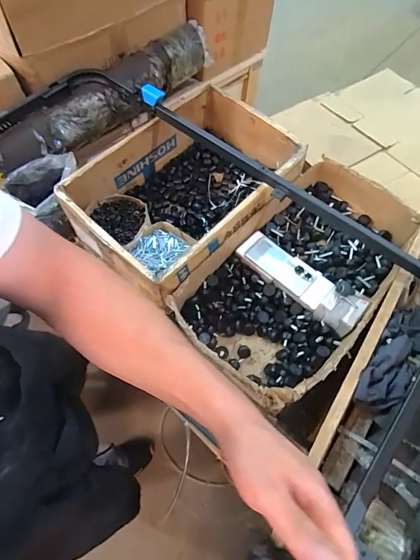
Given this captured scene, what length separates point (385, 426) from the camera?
1.929 feet

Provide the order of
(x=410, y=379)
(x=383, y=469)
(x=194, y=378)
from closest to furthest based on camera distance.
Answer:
(x=194, y=378) → (x=383, y=469) → (x=410, y=379)

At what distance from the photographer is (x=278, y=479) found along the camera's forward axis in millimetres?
291

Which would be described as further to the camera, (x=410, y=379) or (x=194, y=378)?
(x=410, y=379)

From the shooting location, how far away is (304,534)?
0.270m

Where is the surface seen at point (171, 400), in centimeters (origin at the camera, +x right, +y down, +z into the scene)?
(-4.0, 12.5, 36.7)

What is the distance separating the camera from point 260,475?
0.290 meters

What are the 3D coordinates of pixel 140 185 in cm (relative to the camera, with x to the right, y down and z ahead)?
(-19.1, -25.9, 96.0)

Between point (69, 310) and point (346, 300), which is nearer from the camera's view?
point (69, 310)

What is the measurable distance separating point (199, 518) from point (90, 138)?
4.097ft

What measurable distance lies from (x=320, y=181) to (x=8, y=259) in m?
0.816

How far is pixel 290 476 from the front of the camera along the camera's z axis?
29.9 cm

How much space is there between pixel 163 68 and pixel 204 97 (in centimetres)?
16.9

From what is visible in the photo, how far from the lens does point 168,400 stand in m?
0.372

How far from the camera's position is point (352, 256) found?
0.885 metres

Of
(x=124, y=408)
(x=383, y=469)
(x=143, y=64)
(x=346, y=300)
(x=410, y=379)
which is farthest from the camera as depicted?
(x=124, y=408)

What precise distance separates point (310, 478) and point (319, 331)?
486mm

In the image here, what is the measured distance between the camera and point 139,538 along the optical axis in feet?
4.135

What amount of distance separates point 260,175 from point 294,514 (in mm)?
641

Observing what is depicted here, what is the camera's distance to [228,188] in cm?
98.7

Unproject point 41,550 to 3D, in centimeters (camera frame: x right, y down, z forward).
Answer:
(-24.4, 39.1, 51.5)

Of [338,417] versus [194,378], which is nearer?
[194,378]

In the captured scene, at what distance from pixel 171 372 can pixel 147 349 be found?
0.033 m
